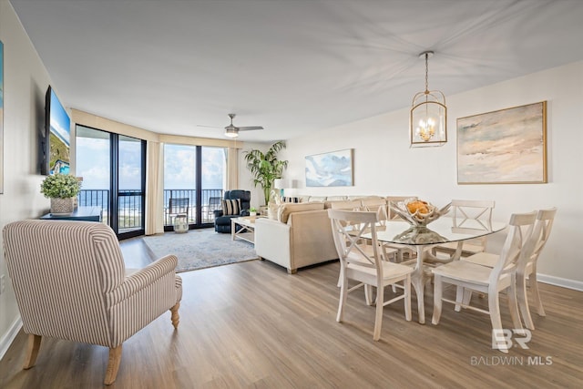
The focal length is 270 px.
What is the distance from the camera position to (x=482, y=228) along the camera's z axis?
2709mm

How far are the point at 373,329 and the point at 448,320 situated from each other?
0.71m

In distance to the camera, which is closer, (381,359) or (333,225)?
(381,359)

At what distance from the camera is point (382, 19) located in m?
2.21

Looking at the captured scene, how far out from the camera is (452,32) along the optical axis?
2.39m

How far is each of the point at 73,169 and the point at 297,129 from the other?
448cm

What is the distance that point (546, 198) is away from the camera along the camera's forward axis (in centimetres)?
323

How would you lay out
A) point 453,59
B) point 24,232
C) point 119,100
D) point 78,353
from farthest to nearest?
point 119,100 → point 453,59 → point 78,353 → point 24,232

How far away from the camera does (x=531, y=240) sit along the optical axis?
2.07 m

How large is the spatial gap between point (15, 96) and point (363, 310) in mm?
3530

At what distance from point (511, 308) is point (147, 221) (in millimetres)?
6834

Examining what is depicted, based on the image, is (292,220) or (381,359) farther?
(292,220)

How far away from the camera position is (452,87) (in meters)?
3.81

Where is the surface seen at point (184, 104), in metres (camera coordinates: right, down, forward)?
(-1.75, -1.48, 4.45)

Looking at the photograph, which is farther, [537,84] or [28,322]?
[537,84]

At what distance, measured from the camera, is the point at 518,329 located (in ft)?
6.89

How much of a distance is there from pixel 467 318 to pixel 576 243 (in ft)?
6.13

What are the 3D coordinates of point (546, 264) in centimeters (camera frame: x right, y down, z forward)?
(308, 85, 328)

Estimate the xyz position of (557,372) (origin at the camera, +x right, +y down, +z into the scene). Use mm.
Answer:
(1651, 1100, 1682)

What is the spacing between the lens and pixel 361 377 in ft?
5.45

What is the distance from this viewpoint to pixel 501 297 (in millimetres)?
2852

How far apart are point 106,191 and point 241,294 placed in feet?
15.0

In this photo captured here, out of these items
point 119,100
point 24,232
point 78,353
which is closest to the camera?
point 24,232
